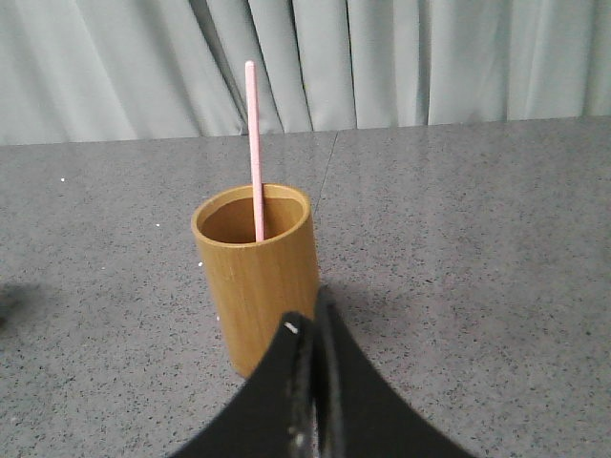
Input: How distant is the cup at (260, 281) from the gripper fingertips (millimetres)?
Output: 187 mm
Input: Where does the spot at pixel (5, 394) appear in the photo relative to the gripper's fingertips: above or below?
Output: below
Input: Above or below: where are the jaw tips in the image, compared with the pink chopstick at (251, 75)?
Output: below
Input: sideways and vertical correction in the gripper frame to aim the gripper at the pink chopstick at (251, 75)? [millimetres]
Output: 42 mm left; 48 mm up
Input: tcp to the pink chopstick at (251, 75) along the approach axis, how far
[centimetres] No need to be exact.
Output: 26 cm
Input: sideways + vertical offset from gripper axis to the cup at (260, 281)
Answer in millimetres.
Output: 31 mm left; 73 mm down
